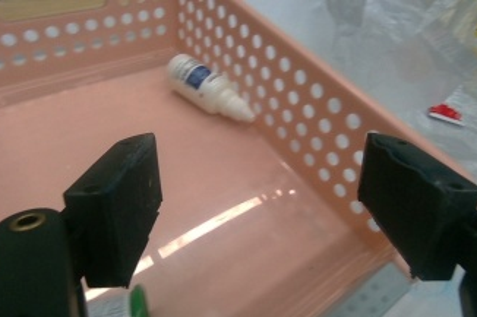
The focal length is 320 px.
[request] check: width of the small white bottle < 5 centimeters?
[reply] Yes.
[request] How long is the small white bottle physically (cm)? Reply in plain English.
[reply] 8.2 centimeters, roughly.
